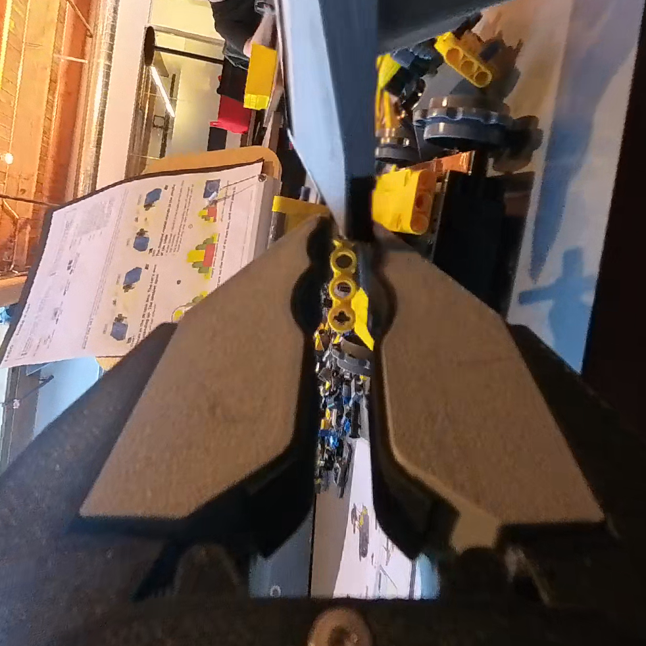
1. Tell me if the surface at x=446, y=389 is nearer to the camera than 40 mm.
no
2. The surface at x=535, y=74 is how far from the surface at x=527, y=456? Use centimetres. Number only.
16.6
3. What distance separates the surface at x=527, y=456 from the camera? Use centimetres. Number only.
7.3
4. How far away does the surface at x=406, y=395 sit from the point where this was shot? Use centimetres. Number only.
8.2
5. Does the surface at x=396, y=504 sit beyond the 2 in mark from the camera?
yes
